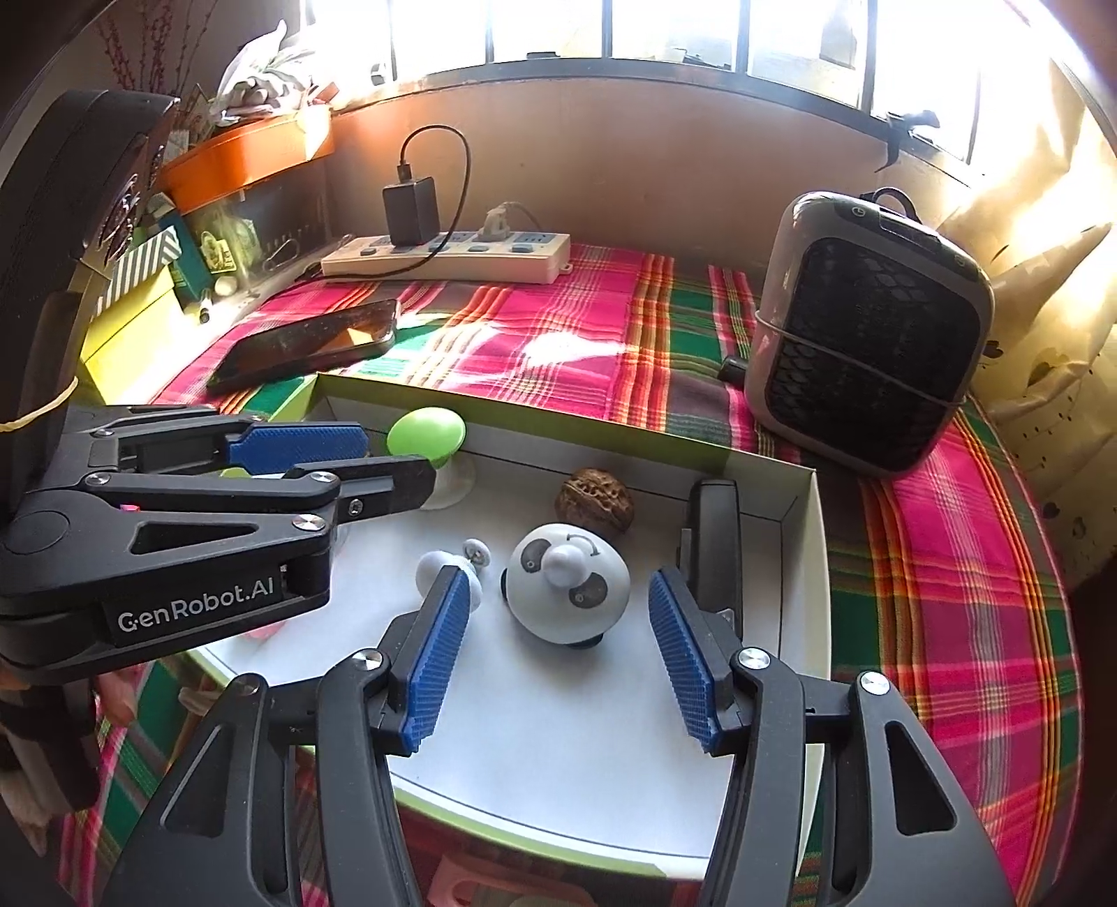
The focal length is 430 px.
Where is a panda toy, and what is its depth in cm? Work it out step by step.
Pixel: (564, 584)
Edges: (511, 558), (622, 613)
Size in pixels = sqrt((622 - 511)^2 + (613 - 558)^2) = 124 px
Actual size: about 4.3 cm
Distance = focal length * actual size / size in pixels = 430 * 4.3 / 124 = 14.9 cm
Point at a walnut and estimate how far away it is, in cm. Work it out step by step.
Pixel: (595, 501)
Edges: (562, 487), (632, 517)
Size in pixels = sqrt((632 - 562)^2 + (517 - 487)^2) = 76 px
Actual size: about 2.8 cm
Distance = focal length * actual size / size in pixels = 430 * 2.8 / 76 = 15.8 cm
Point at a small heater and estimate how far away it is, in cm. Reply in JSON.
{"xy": [874, 316], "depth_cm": 13.9}
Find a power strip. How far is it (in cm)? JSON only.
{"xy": [525, 256], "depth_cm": 32.6}
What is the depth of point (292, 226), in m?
0.429
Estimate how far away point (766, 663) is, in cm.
7.3
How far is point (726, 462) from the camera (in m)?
0.160
